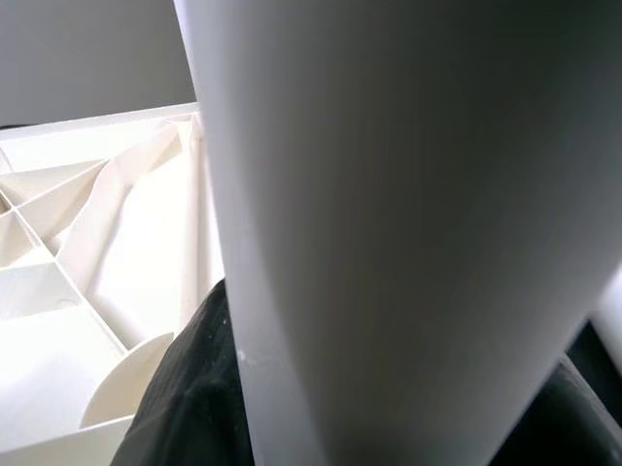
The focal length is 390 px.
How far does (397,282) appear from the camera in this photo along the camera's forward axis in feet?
0.17

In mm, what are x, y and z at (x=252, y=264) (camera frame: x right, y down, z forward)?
(-9, 5, 60)

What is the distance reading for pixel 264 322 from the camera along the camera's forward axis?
61 millimetres

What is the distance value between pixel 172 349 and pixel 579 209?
6.6 cm

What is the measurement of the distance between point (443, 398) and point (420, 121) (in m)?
0.04

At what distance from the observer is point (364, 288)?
0.176ft

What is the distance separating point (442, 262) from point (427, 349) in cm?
1.4

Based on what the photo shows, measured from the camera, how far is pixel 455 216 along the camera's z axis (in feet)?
0.16

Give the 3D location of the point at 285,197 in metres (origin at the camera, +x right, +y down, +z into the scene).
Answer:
(-0.003, -0.004, 0.053)

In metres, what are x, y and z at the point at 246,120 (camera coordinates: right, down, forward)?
(-0.011, -0.018, 0.065)

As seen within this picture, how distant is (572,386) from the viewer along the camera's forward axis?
0.203 ft

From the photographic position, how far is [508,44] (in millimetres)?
43

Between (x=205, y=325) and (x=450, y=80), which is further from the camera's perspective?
(x=205, y=325)

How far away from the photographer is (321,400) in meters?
0.06

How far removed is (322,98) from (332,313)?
0.03 metres

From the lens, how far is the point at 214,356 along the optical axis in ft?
0.21

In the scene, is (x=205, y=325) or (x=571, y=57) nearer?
(x=571, y=57)

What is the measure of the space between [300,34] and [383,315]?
0.04m

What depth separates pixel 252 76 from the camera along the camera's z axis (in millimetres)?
67

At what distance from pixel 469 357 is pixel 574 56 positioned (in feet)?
0.14

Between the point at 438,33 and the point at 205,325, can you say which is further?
the point at 205,325
